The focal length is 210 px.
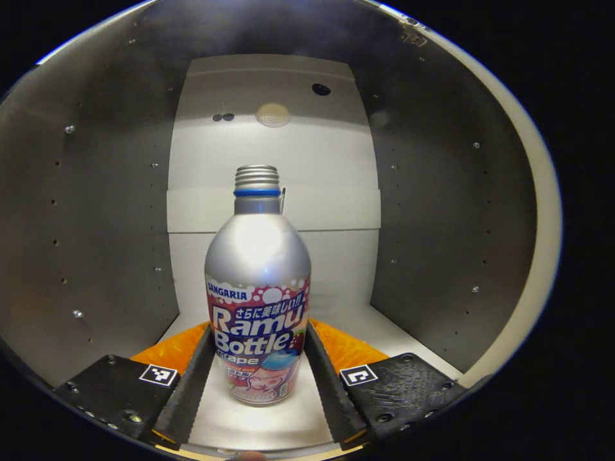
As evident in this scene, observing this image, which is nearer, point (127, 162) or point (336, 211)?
point (127, 162)

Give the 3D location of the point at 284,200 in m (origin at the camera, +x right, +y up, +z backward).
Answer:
(-0.032, 0.048, -0.283)

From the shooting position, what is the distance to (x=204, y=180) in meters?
0.254

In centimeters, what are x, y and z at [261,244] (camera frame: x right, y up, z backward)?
(-2.2, -0.7, -9.4)

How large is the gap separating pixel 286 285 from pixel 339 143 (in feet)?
0.947

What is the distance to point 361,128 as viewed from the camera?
313 millimetres

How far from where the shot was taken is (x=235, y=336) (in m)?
0.088

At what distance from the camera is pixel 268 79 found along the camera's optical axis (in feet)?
0.889

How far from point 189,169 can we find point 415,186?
31.3 centimetres

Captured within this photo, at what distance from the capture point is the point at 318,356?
96mm

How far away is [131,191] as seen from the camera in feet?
0.495

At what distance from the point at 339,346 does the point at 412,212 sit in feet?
0.718

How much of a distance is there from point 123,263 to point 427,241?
0.338 metres

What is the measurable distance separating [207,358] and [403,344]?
0.807ft

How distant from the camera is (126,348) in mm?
105

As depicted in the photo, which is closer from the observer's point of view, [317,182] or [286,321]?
[286,321]

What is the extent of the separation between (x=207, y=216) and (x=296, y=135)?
0.632 feet

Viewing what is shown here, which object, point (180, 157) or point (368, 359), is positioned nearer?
point (368, 359)

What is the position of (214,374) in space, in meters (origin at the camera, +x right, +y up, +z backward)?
(-0.084, -0.170, -0.145)

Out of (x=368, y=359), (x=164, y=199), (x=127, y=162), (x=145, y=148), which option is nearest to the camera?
(x=368, y=359)

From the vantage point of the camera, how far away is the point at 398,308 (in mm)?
270

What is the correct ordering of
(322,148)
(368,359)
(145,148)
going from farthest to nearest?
1. (322,148)
2. (145,148)
3. (368,359)

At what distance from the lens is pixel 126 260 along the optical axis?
141mm
